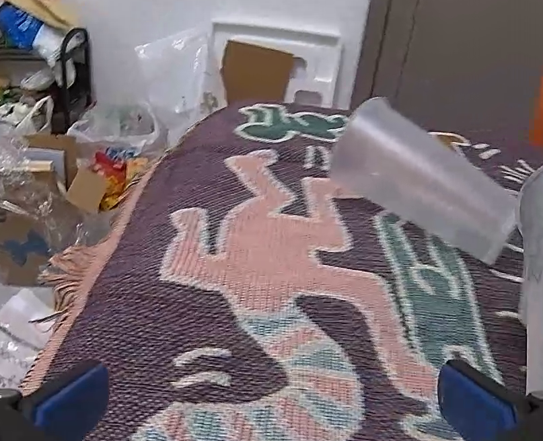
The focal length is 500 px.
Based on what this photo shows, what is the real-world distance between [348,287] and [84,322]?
0.548 ft

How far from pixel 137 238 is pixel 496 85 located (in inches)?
65.29

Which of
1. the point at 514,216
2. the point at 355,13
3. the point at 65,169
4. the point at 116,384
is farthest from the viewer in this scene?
the point at 355,13

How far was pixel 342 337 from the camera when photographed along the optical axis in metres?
0.29

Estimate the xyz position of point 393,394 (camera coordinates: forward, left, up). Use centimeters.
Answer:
(25.8, -6.7, -9.6)

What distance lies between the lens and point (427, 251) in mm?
364

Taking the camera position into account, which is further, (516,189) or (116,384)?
(516,189)

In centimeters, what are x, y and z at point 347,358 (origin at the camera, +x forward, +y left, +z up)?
(27.6, -4.3, -7.9)

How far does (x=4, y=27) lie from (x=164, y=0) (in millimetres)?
563

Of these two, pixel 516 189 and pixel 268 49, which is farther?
pixel 268 49

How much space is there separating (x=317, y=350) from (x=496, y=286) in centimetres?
15.4

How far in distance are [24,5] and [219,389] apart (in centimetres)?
167.8

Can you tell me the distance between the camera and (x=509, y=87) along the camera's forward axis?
164.1 centimetres

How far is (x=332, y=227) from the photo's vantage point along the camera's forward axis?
0.38 m

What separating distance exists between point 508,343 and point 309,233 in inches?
6.41

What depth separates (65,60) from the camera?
1513 millimetres

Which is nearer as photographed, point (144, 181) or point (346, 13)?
point (144, 181)

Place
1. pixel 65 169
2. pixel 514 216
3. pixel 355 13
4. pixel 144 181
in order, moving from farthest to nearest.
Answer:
1. pixel 355 13
2. pixel 65 169
3. pixel 144 181
4. pixel 514 216

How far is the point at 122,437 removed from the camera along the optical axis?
220 mm

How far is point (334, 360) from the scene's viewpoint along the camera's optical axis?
27.4 centimetres

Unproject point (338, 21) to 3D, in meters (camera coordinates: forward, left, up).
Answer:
(1.593, -0.225, 0.676)

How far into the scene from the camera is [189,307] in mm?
295

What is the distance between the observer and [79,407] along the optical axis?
0.11 m
